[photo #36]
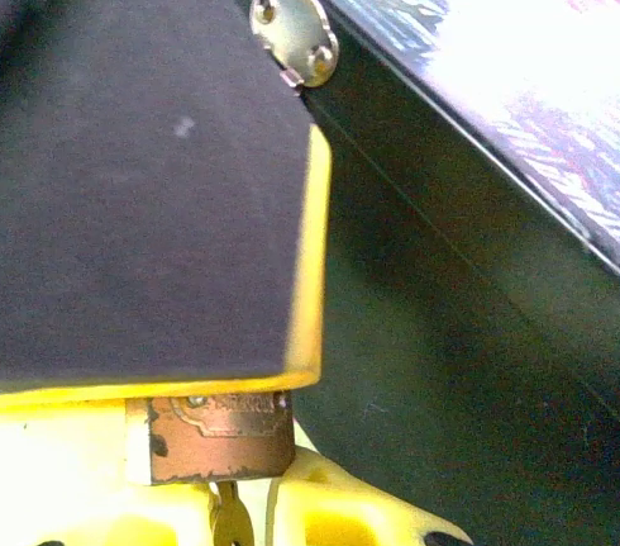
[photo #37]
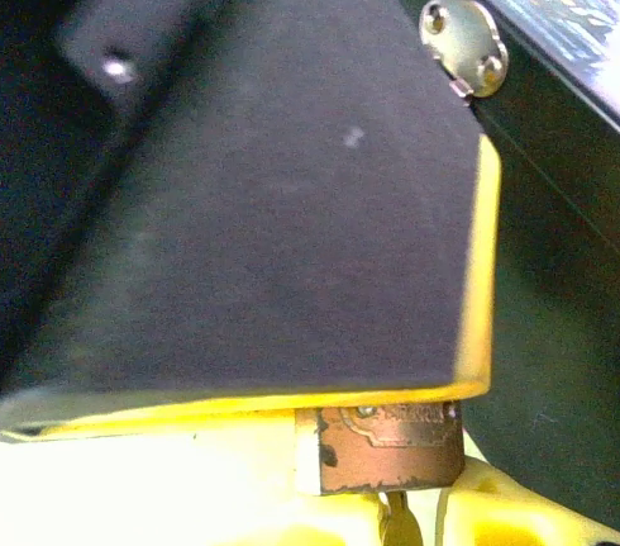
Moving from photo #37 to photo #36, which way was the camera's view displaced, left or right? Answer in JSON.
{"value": "right"}
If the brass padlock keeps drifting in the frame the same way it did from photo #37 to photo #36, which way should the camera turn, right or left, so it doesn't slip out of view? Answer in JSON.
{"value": "left"}
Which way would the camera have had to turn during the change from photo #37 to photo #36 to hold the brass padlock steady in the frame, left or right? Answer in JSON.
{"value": "left"}
